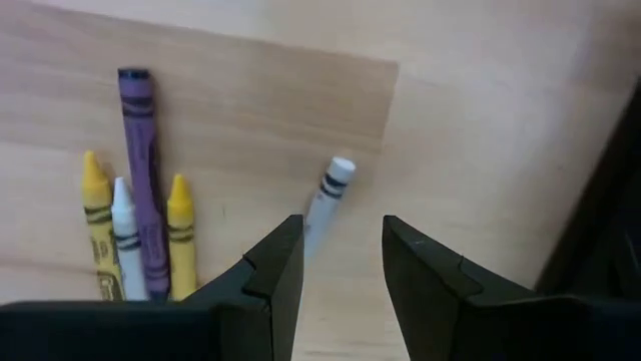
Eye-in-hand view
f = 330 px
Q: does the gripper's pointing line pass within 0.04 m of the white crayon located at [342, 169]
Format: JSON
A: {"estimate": true}
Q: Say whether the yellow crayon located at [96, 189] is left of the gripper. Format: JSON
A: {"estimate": true}
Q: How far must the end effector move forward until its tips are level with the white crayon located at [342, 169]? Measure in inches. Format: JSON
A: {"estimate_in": 0.4}
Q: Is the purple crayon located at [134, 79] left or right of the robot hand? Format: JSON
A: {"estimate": "left"}
